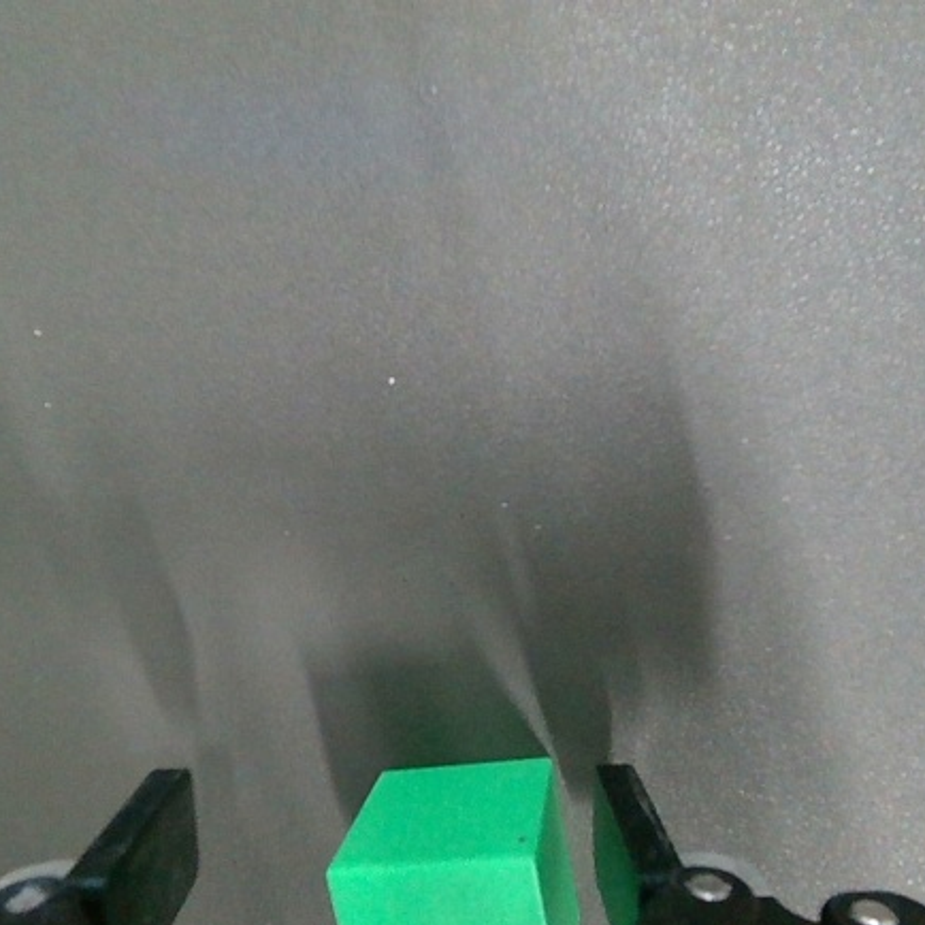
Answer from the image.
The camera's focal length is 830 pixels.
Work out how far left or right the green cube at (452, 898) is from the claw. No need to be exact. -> About 0.01 meters right.
